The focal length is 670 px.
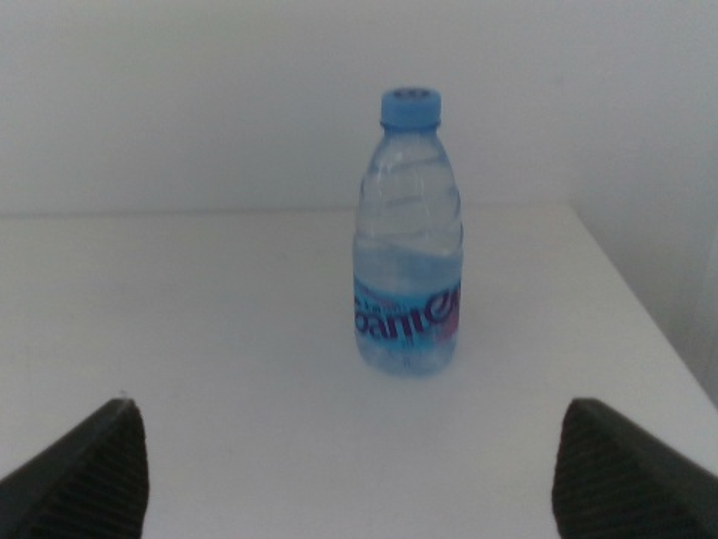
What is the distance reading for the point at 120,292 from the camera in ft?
1.66

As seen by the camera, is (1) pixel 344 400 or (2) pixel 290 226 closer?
(1) pixel 344 400

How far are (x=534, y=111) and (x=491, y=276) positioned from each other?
165 millimetres

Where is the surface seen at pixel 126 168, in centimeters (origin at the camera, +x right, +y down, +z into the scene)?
(-21.5, -9.4, 61.3)

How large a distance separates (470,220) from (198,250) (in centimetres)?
24.5

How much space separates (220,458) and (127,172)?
35.2 centimetres

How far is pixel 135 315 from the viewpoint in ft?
1.57

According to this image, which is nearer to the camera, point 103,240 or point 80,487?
point 80,487

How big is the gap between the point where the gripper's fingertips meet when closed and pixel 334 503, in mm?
227

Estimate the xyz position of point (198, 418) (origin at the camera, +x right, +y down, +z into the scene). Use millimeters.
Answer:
(-92, 86, 383)

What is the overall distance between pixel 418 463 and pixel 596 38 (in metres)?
0.40

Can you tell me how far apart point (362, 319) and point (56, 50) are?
36.8cm

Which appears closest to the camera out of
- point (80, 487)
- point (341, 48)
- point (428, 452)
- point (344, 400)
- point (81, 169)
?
point (80, 487)

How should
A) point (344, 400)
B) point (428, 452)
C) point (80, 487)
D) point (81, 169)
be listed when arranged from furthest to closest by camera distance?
point (81, 169) → point (344, 400) → point (428, 452) → point (80, 487)

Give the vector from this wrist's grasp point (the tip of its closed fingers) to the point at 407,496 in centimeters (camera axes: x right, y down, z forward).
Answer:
(2.6, 7.9, 21.8)

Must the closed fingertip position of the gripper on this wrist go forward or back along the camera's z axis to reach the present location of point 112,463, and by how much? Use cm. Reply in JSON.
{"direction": "back", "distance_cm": 2.1}

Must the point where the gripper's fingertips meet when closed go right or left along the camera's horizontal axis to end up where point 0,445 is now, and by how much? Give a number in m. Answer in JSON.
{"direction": "left", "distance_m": 0.196}

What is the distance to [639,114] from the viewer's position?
60.5cm

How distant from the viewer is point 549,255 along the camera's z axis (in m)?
0.56

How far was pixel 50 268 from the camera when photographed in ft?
1.78

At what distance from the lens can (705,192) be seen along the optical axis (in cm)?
64.2

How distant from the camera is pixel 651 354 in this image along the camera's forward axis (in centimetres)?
44.3

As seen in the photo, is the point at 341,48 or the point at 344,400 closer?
the point at 344,400

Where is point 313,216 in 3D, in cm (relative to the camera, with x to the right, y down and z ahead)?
(-4.3, -5.0, 63.2)

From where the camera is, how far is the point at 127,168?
0.61 m

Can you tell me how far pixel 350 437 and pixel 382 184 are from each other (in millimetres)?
140

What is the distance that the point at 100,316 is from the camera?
0.48 meters
